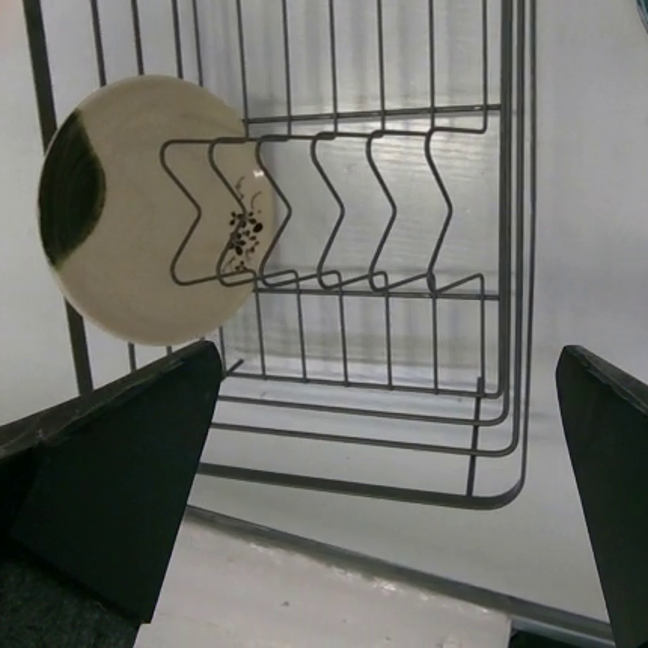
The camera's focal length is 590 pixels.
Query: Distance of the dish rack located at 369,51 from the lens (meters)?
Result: 0.360 m.
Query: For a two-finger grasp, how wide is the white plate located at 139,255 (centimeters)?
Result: 14.0 cm.
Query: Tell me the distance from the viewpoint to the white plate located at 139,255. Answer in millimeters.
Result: 345 mm.
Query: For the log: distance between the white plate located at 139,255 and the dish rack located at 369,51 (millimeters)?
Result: 184 mm.
